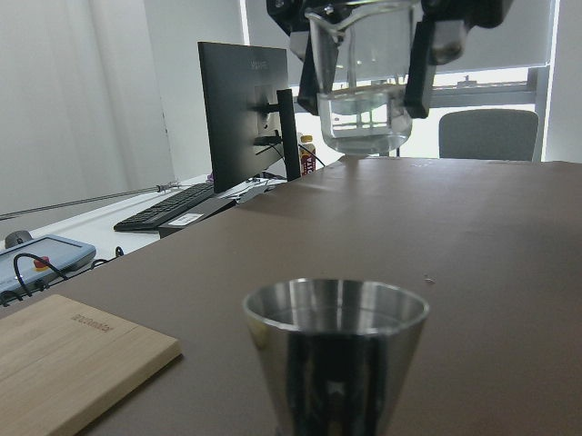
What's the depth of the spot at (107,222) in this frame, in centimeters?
around 127.1 cm
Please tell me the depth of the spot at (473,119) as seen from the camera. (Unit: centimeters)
around 206.4 cm
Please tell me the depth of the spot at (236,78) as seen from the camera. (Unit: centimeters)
around 98.9 cm
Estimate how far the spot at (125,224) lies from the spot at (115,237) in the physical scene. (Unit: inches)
around 2.2 in
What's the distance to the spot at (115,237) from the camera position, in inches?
around 44.2 in
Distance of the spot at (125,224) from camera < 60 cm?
no
